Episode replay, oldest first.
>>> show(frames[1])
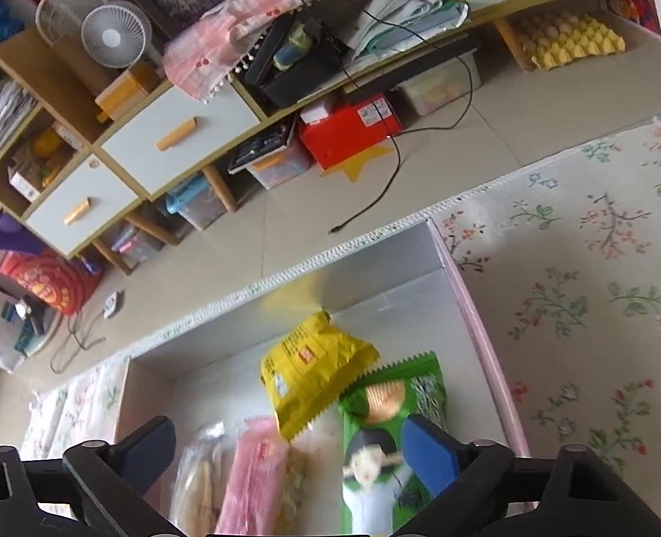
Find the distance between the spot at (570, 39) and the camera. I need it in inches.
33.4 inches
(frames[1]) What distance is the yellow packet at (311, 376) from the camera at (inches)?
8.4 inches
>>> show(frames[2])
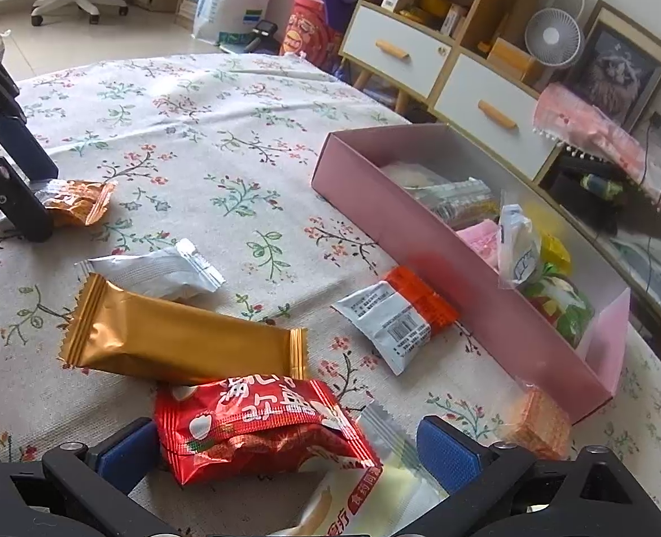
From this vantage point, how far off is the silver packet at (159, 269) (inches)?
7.4 inches
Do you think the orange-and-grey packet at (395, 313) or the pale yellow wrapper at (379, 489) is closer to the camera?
the pale yellow wrapper
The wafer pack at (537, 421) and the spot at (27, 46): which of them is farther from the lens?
the spot at (27, 46)
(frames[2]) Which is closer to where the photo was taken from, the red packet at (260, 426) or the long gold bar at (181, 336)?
the red packet
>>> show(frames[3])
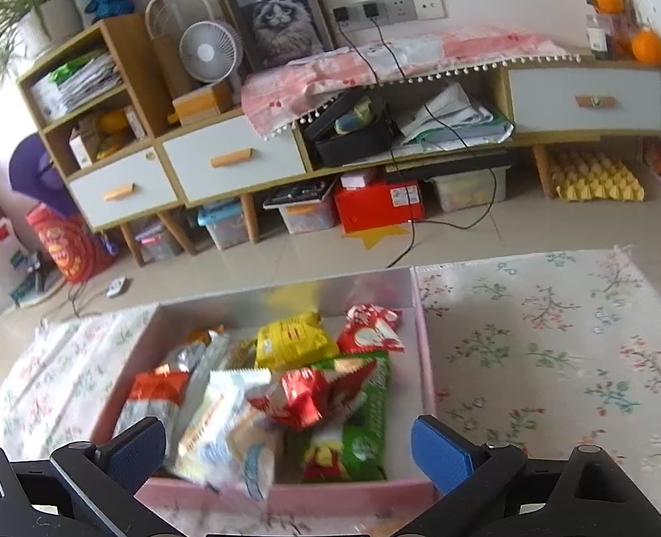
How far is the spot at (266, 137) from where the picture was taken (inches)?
40.2 inches
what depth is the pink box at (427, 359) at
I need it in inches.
10.4 inches
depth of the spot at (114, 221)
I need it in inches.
48.3 inches
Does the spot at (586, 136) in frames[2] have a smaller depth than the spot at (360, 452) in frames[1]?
no
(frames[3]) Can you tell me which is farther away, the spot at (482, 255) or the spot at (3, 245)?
the spot at (3, 245)
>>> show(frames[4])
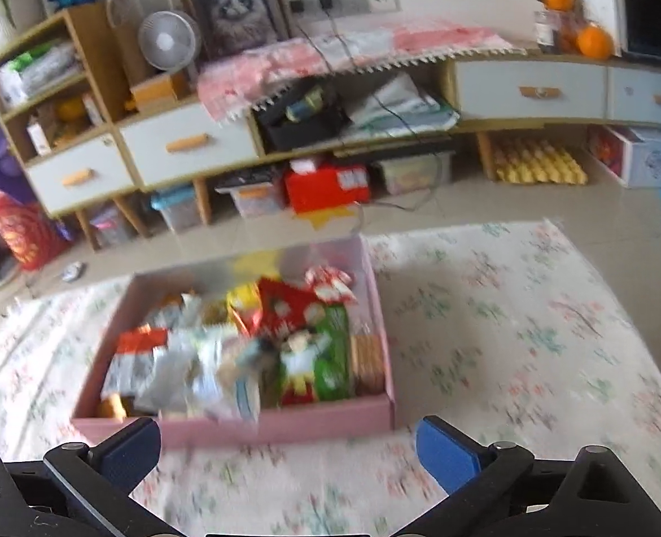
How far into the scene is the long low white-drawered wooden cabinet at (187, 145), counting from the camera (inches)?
42.1 inches
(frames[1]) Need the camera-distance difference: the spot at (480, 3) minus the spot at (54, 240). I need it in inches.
-13.1 inches
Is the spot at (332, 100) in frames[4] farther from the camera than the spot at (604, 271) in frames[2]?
yes
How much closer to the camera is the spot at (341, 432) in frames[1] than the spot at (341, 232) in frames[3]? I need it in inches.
37.3 inches
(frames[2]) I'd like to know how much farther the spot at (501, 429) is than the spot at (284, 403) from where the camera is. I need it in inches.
2.8 inches
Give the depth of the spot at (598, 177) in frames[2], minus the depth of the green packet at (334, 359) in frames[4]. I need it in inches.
23.3 inches
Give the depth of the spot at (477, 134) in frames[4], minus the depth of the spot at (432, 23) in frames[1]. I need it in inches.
13.1 inches
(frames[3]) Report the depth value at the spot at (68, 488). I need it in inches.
2.5 inches
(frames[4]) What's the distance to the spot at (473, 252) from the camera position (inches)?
16.9 inches
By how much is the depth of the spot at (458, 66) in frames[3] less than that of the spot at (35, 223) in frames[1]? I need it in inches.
5.9 inches
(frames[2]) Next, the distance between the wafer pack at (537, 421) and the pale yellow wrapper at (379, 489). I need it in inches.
4.2 inches
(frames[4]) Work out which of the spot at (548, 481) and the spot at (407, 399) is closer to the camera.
the spot at (548, 481)
